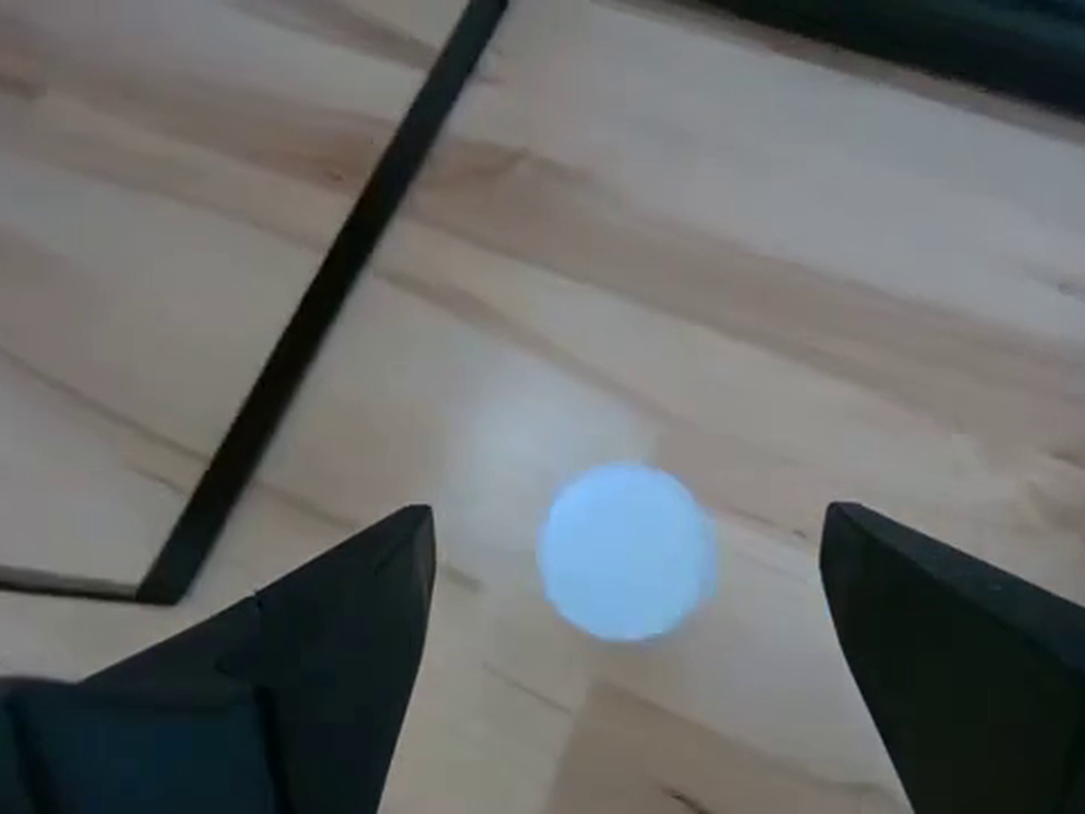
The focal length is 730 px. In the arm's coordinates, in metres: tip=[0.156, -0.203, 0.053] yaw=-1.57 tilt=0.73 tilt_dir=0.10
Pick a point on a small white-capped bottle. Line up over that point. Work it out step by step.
Small white-capped bottle: pixel (625, 550)
Spot straight below the gripper: (629, 537)
Gap right in the image ≈ -0.001 m
Gap up in the image ≈ -0.003 m
Image right, in the arm's axes = (cos(yaw), sin(yaw)) = (cos(-1.57), sin(-1.57)) = (0.001, -1.000)
Image up, in the arm's axes = (-sin(yaw), cos(yaw)) = (1.000, 0.001)
Move = gap right × image right + gap up × image up = -0.001 × (0.001, -1.000) + (-0.003) × (1.000, 0.001) = (-0.003, 0.001) m
Target = tip + move = (0.156, -0.203) + (-0.003, 0.001) = (0.153, -0.202) m
Length of the move = √((-0.003)² + 0.001²) = 0.003 m
Lined up already (within 0.02 m)? 0.003 < 0.02, so yes
